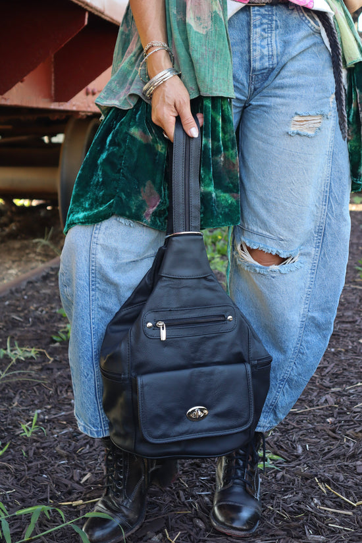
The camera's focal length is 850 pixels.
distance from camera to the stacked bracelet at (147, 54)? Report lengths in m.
1.36

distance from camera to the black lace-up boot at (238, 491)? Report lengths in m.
1.55

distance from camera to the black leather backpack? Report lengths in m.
1.36

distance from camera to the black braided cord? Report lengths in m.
1.41

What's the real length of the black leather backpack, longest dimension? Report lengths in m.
0.54

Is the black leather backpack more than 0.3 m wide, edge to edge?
No.

